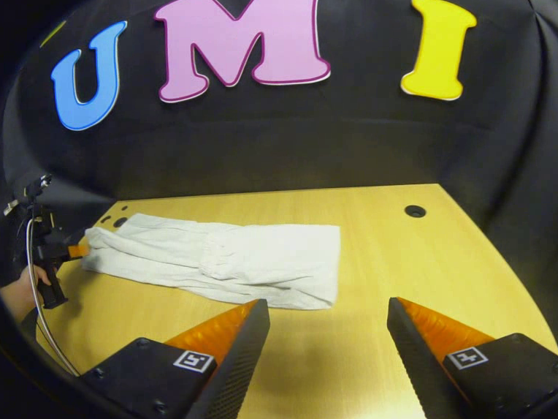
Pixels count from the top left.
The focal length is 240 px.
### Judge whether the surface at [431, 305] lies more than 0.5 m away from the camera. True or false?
False.

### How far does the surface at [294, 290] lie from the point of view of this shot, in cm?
Maybe 34.4 cm.

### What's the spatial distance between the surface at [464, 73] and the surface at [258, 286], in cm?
It's about 66.6 cm.

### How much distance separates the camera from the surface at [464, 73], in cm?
Around 31.4 cm.

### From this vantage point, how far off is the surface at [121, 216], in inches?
28.3 in from the camera.

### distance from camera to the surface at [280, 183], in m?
Around 0.634 m.

